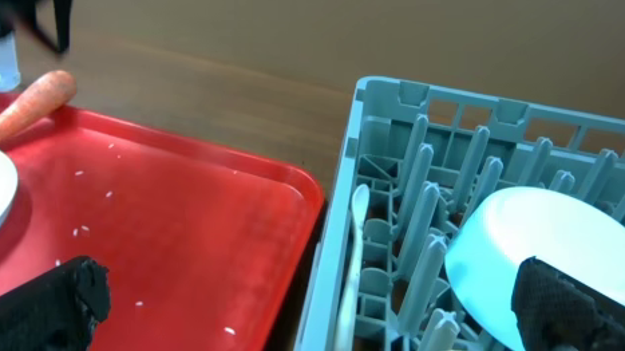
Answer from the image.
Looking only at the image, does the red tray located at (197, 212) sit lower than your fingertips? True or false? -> False.
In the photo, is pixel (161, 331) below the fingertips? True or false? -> True.
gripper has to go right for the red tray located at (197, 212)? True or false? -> False.
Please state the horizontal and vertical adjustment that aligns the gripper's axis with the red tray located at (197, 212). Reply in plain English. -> Aligning the claw with the red tray located at (197, 212) in the end effector's frame takes 0.095 meters left and 0.153 meters down.
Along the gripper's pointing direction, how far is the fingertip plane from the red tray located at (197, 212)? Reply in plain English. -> Along where the gripper points, the separation between its tips and the red tray located at (197, 212) is 0.229 meters.
